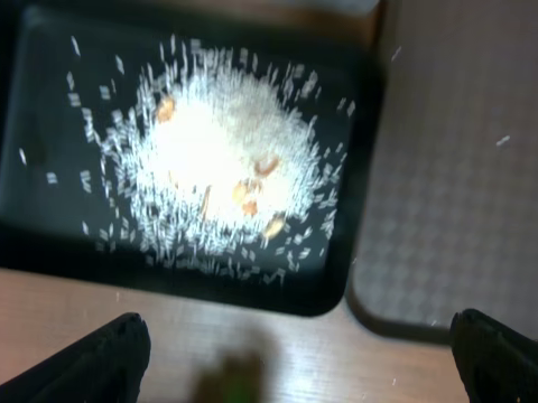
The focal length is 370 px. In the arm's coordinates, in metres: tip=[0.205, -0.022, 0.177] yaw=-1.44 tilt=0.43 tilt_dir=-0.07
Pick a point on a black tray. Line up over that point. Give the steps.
Black tray: pixel (9, 217)
Where the gripper would land: (274, 238)
Gap right in the picture ≈ -0.194 m
Gap up in the picture ≈ 0.015 m
Picture right, in the arm's axes = (cos(yaw), sin(yaw)) = (cos(-1.44), sin(-1.44)) = (0.130, -0.991)
Picture up, in the arm's axes = (-sin(yaw), cos(yaw)) = (0.991, 0.130)
Move = gap right × picture right + gap up × picture up = -0.194 × (0.130, -0.991) + 0.015 × (0.991, 0.130) = (-0.010, 0.194) m
Goal = tip + move = (0.205, -0.022) + (-0.010, 0.194) = (0.195, 0.172) m
Distance to move = √((-0.010)² + 0.194²) = 0.194 m
Already lined up (within 0.02 m)? 0.194 ≥ 0.02, so no
